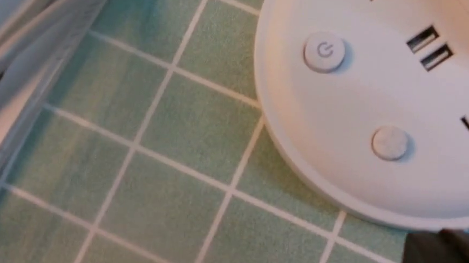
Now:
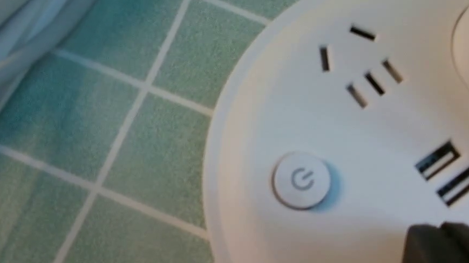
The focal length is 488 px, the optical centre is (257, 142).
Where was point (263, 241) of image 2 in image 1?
[296, 93]
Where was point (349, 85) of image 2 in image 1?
out of view
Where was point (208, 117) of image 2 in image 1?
[255, 16]
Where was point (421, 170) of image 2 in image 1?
[410, 46]
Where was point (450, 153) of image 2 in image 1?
[432, 34]
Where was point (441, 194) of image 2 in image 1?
[423, 62]
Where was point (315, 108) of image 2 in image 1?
[336, 1]
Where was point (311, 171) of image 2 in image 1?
[331, 44]
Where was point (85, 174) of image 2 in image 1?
[164, 57]
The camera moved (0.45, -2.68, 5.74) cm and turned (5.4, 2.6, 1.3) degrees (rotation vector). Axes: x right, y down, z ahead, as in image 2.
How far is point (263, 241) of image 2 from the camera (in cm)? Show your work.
In image 1: (296, 93)
Lens distortion: small
Without the rotation = (296, 93) rotated by (-5.4, -2.6, -1.3) degrees = (273, 139)
Shift in y = 139 - 241 = -102 px
Pixels from centre = 139 - 142 = -3 px
Depth = (focal length × move down - pixels from centre × move ahead) / shift = (488 × (-2.68) - (-3) × 5.74) / (-102) = (-1307.84 - (-17.22)) / (-102) = -1290.62 / (-102) = 12.7 cm
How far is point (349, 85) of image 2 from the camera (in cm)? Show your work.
In image 1: out of view, so can't triangulate
Depth by eye ≈ 13.5 cm
